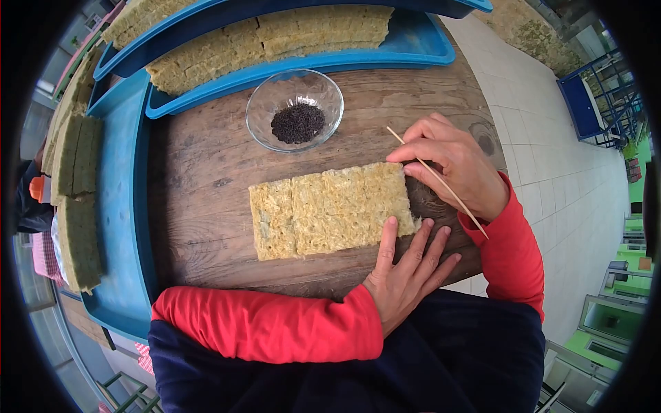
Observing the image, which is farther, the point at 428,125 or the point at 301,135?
the point at 301,135

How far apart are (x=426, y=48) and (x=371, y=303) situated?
1.116ft

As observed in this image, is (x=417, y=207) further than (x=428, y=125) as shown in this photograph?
Yes

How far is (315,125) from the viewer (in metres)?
0.208

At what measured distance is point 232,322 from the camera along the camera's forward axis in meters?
0.147

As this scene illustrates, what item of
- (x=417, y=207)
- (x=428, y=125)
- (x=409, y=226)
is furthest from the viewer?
(x=417, y=207)

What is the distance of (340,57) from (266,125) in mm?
105

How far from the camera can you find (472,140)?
15.2cm

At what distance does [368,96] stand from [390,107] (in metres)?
0.029

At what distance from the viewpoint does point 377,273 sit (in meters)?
0.188

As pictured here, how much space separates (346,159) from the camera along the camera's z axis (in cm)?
22.1

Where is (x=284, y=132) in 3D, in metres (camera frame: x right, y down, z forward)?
(-0.055, -0.081, 0.207)

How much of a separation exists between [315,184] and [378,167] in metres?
0.063

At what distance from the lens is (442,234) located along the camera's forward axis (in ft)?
0.695

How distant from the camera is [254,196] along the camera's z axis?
192 millimetres

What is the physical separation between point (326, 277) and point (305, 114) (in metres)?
0.175

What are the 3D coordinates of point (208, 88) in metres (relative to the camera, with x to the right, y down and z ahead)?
(-0.136, -0.129, 0.166)

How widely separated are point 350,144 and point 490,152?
20.1 centimetres

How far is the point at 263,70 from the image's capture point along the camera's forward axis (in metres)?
0.170

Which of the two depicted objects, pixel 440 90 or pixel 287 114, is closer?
pixel 287 114

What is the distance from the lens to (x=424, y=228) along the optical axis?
208mm

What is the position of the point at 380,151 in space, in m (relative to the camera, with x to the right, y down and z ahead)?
(0.049, -0.064, 0.224)

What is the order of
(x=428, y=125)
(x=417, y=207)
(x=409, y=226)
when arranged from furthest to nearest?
(x=417, y=207), (x=409, y=226), (x=428, y=125)
